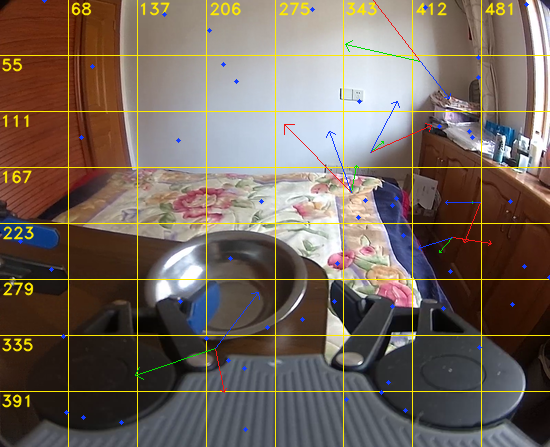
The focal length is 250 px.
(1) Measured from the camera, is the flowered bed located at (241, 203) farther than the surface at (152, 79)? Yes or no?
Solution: no
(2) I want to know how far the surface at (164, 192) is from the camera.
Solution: around 43.4 inches
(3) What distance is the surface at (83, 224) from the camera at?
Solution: around 31.2 inches
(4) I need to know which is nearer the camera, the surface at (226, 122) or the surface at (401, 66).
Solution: the surface at (401, 66)
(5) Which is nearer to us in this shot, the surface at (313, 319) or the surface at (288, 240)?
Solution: the surface at (313, 319)
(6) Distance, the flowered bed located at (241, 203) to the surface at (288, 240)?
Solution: around 12.7 inches
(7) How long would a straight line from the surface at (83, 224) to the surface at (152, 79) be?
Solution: around 61.9 inches
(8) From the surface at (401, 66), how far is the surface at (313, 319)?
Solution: around 76.7 inches
